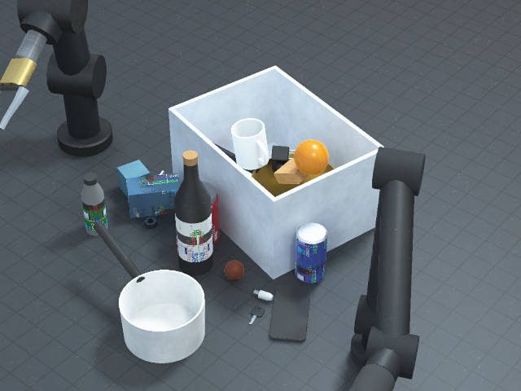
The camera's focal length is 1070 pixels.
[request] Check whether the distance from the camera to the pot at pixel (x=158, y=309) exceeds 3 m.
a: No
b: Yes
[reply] a: No
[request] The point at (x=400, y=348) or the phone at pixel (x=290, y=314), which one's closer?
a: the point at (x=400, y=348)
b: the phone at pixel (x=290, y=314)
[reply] a: the point at (x=400, y=348)
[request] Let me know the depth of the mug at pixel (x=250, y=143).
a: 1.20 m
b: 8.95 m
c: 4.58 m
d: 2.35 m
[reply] d: 2.35 m
